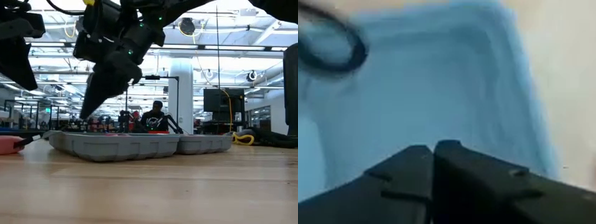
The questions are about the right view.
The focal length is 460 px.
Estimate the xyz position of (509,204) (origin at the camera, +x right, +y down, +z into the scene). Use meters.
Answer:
(0.008, 0.013, 0.067)

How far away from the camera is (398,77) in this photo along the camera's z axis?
15.2 cm

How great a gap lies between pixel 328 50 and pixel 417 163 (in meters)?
0.07

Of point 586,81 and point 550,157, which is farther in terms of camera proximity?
point 586,81

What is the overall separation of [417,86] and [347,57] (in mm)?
25

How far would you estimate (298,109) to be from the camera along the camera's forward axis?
14.2 centimetres

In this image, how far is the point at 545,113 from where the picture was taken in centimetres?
17.1

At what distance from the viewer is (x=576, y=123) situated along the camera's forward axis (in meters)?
0.17

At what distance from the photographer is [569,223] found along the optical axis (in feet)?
0.20

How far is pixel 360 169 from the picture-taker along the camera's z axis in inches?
5.75

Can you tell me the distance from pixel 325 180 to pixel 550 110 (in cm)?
8.3

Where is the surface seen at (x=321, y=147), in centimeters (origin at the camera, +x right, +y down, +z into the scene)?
(-3.9, 1.1, 14.0)

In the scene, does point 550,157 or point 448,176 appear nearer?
point 448,176

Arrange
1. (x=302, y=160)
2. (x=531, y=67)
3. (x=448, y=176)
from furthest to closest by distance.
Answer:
(x=531, y=67) → (x=302, y=160) → (x=448, y=176)

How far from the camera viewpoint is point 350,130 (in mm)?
147

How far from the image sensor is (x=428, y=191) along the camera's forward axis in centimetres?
7.2

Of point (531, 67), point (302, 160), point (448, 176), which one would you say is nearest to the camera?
point (448, 176)

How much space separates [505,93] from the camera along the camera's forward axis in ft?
0.49

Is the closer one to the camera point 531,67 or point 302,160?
point 302,160

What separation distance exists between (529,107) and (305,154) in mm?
70

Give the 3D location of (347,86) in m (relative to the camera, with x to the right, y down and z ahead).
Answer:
(-0.033, -0.008, 0.149)
